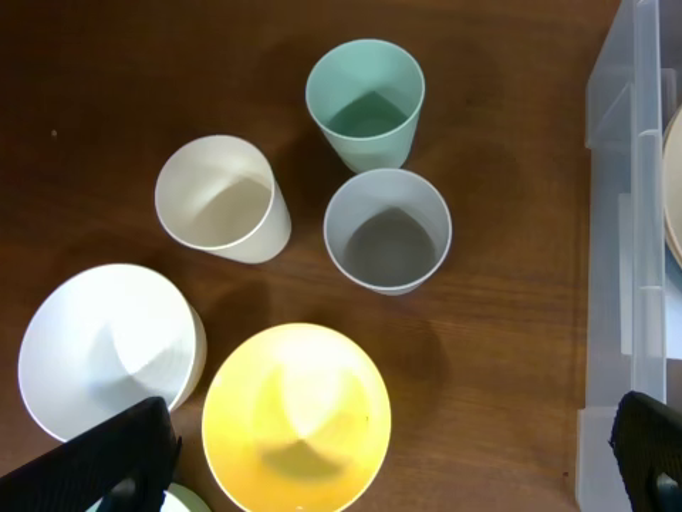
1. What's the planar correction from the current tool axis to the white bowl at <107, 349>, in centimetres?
left by 22.2 centimeters, down by 14.5 centimeters
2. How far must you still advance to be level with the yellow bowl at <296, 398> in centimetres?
18.4 centimeters
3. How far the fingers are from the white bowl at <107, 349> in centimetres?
34.0 centimeters
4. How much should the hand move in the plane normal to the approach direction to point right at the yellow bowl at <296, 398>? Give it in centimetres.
left by 7.4 centimeters, down by 16.7 centimeters
